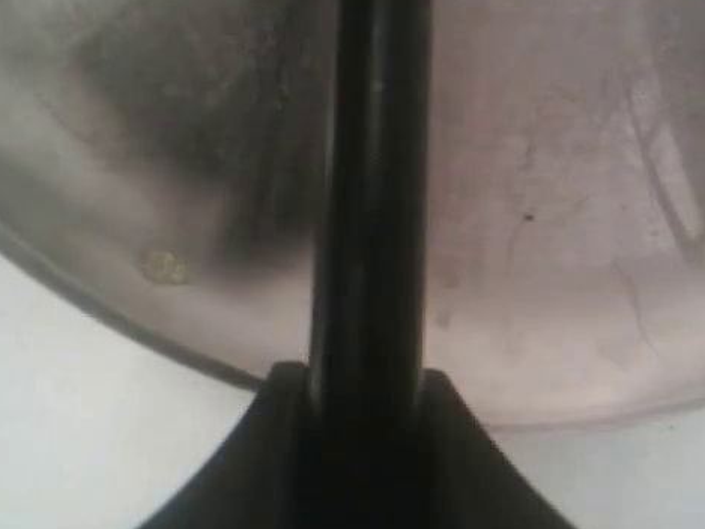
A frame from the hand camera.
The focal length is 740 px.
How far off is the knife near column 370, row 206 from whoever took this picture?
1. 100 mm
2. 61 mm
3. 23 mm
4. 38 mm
1
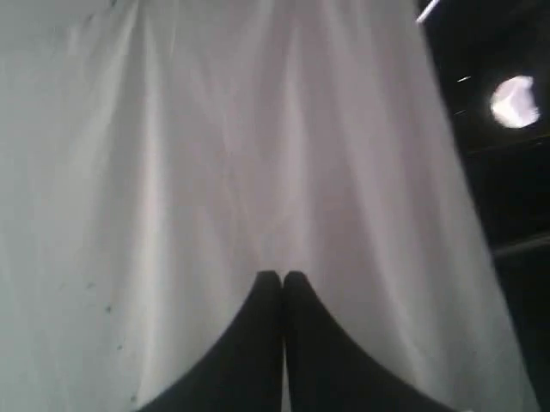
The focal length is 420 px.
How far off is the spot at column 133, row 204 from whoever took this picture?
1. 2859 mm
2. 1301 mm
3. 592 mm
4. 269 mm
3
